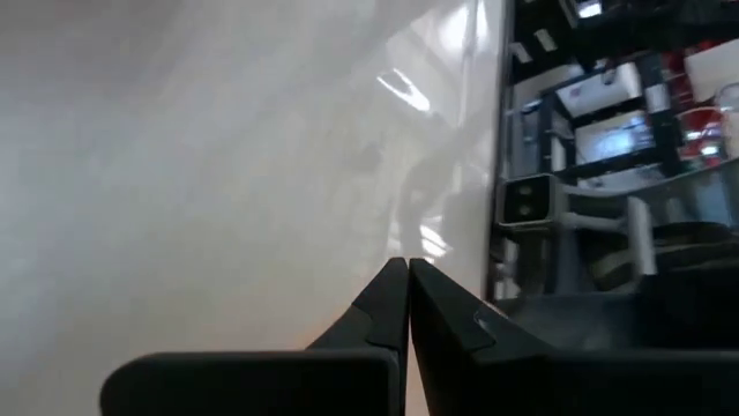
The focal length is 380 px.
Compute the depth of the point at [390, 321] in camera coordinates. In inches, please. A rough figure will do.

It's roughly 3in from the lens.

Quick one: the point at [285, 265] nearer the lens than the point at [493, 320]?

nope

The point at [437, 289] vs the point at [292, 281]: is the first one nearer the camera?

yep

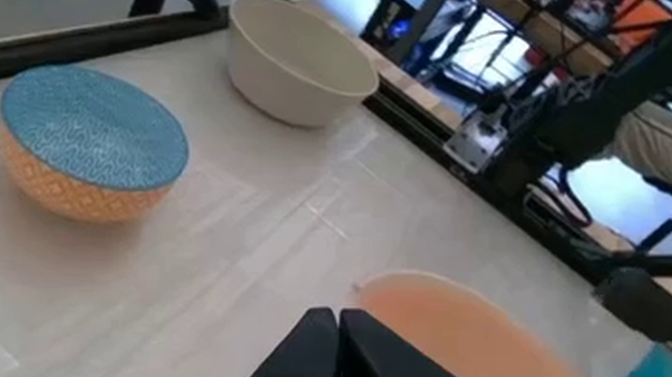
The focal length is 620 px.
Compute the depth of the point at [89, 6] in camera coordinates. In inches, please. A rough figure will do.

It's roughly 77in from the lens.

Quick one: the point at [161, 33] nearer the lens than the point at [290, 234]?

nope

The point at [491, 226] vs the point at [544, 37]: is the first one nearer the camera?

yep

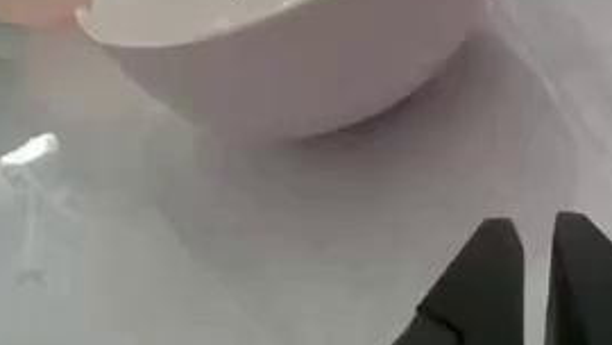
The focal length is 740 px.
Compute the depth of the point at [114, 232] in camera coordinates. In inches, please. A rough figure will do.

It's roughly 15in from the lens.

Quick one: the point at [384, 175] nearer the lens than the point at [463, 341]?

nope

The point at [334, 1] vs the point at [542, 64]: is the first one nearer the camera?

yep

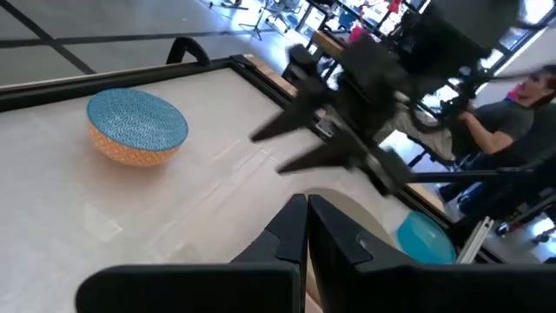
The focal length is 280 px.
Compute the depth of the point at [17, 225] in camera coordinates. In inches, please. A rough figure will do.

It's roughly 10in from the lens.

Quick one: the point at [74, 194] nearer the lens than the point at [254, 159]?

yep

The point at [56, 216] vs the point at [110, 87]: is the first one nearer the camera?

yep

